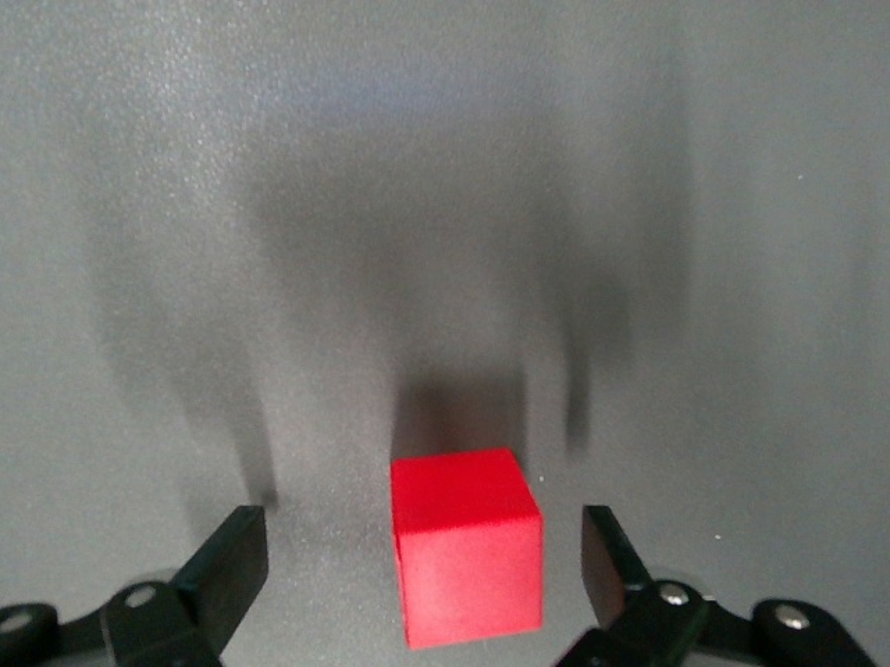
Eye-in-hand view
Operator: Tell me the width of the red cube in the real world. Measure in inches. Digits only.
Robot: 1.4
